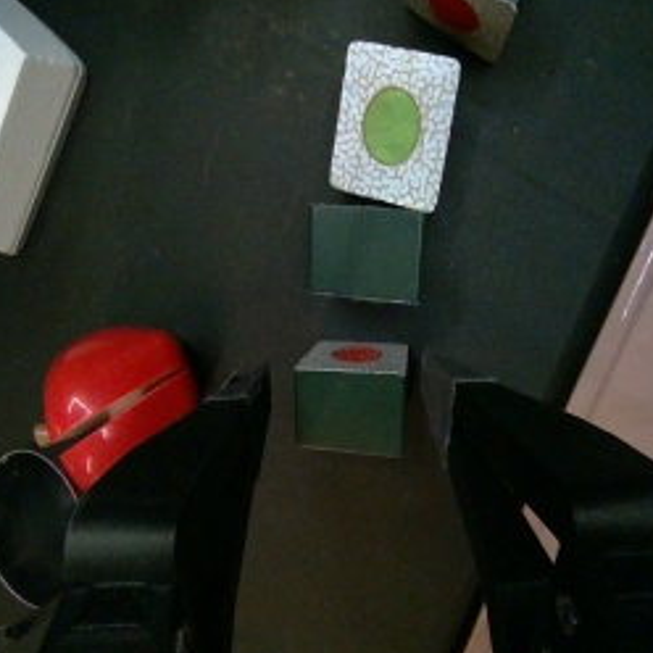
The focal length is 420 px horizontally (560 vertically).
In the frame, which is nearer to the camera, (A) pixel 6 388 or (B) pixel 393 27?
(B) pixel 393 27

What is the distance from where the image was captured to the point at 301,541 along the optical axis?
188 millimetres

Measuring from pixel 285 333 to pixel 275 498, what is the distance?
0.191 feet

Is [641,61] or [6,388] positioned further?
[6,388]

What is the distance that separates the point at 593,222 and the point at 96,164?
0.212m

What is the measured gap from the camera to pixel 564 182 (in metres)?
0.151

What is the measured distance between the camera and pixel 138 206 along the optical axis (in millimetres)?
189

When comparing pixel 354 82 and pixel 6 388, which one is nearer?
pixel 354 82

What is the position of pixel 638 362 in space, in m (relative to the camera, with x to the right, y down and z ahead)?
(0.113, 0.010, 0.149)

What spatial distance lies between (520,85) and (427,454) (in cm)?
11.2

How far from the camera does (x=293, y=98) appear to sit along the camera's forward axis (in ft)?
0.550

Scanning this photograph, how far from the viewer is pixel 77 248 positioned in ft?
0.654

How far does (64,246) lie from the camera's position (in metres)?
0.201

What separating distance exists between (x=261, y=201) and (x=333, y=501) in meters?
0.102

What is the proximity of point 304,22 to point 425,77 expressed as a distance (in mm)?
60

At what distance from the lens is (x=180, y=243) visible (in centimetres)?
18.6

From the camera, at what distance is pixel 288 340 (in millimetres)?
179

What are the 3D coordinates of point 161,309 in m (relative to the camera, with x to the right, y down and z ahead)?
(-0.076, -0.006, 0.191)

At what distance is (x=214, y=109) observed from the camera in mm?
176

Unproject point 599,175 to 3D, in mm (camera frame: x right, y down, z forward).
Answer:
(99, -41, 148)

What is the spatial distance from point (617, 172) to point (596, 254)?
22 millimetres
